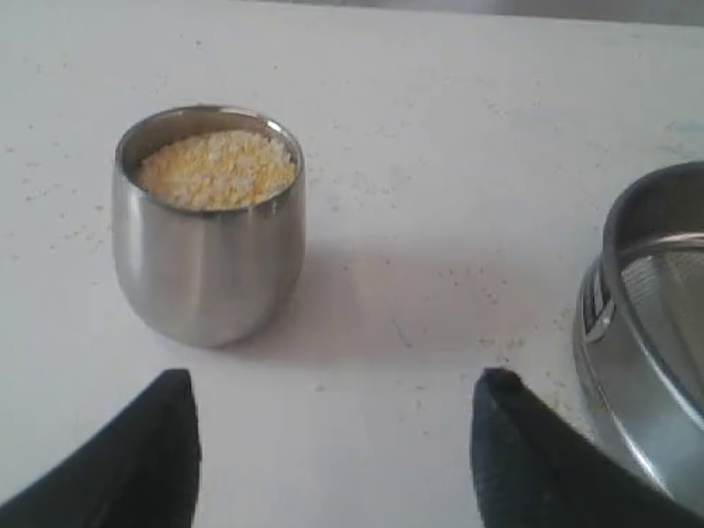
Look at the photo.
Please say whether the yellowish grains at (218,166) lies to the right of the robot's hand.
No

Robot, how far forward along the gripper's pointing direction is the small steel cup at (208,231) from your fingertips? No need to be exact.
Around 12 centimeters

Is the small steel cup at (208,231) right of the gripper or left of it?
Left

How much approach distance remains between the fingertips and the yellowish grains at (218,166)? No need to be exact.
Around 15 centimeters

